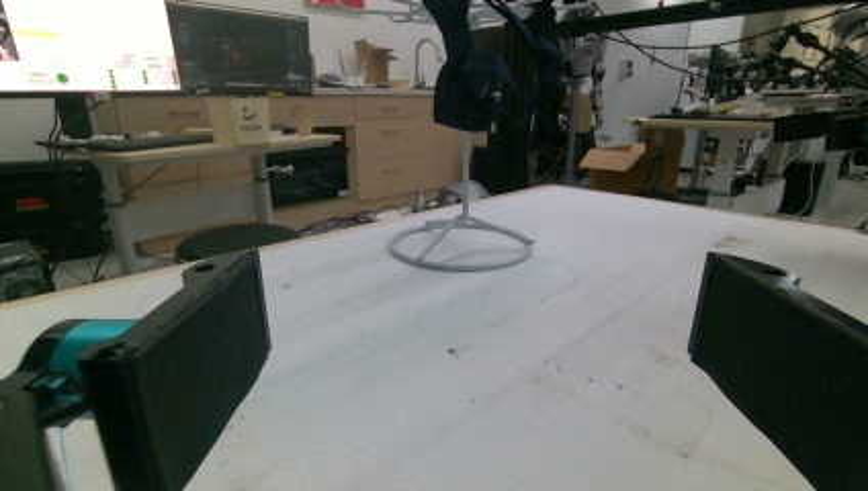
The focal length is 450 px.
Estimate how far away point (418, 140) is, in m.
3.157
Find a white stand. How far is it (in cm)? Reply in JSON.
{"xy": [508, 256], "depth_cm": 39.9}
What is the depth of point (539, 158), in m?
3.586
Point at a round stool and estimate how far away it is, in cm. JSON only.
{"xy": [224, 240], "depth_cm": 117.6}
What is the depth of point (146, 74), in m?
1.484
